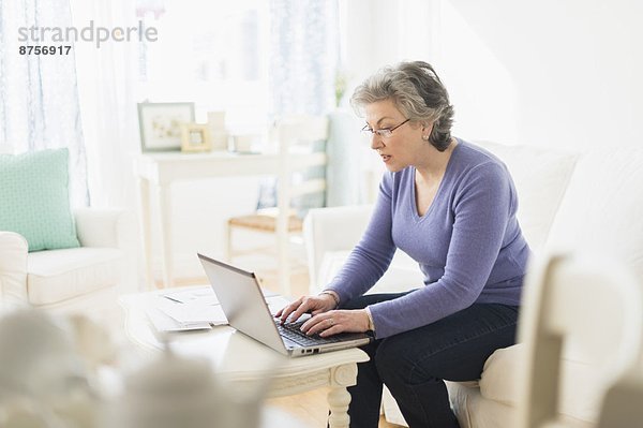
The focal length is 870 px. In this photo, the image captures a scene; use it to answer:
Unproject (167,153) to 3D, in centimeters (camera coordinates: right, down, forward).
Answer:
(-69, -27, 393)

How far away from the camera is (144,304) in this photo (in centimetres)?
218

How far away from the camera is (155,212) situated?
15.2 ft

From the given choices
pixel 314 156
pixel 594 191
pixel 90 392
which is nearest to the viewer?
pixel 90 392

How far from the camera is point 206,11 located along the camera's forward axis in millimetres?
4707

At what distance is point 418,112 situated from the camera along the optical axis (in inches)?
81.5

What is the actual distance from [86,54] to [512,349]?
2.96 m

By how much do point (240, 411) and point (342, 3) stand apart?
14.5 feet

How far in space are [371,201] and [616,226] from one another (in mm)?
2316

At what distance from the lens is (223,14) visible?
475cm

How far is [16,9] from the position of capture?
4.04 meters

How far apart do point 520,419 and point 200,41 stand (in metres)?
4.14

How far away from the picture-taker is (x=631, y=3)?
3.14 meters

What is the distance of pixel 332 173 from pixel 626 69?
141 cm

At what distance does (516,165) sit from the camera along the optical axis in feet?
8.56

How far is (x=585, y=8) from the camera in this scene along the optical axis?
133 inches

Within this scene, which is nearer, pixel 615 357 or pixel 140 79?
pixel 615 357

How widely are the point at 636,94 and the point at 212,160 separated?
1.75 metres

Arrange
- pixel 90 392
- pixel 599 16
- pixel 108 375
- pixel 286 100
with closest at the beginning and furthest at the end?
1. pixel 90 392
2. pixel 108 375
3. pixel 599 16
4. pixel 286 100

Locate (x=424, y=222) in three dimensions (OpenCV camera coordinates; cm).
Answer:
(25, 2, 213)

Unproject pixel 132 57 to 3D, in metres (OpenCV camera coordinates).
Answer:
(-0.95, -0.79, 4.39)

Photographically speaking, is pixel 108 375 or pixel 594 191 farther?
pixel 594 191
